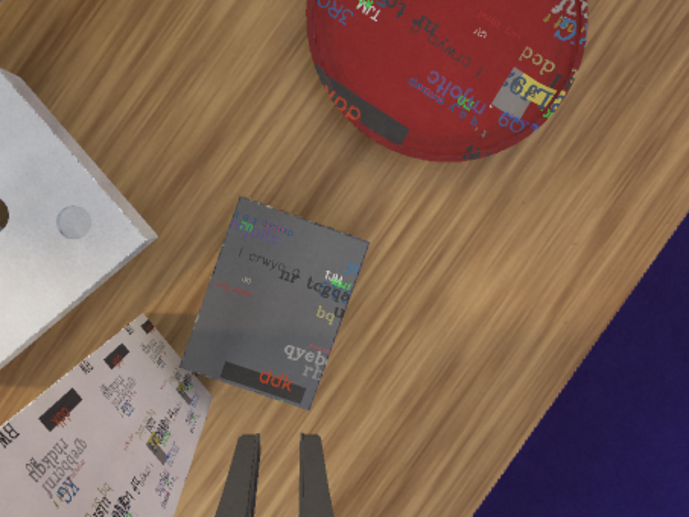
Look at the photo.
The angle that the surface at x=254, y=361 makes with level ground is 0°.
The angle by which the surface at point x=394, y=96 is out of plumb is 90°.
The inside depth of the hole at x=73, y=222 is 0.004 meters.
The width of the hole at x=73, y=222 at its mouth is 0.016 meters.
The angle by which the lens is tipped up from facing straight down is 9°.
